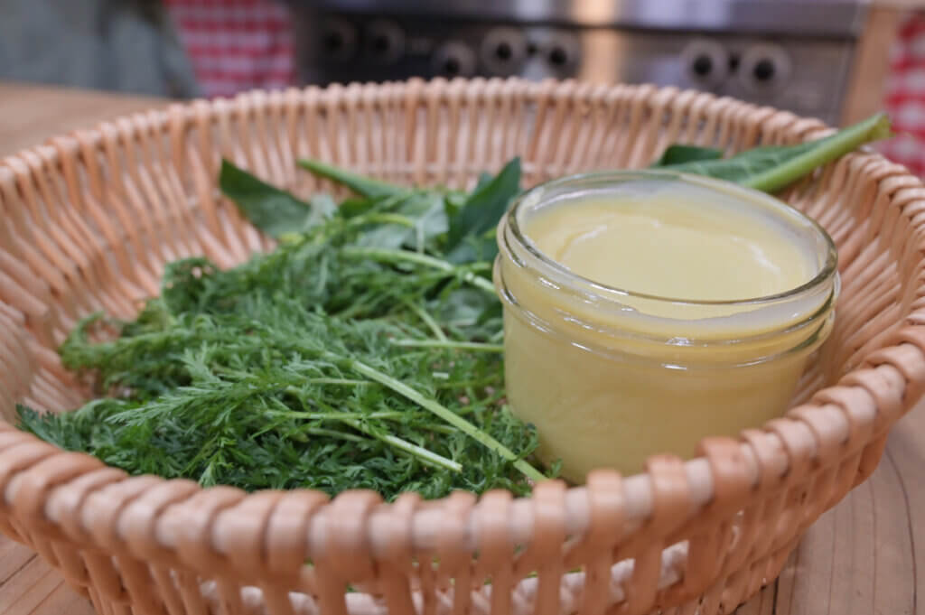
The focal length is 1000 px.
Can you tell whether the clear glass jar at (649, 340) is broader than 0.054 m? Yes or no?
yes
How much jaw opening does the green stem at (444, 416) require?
0.003 m
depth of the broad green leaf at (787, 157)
0.308 m
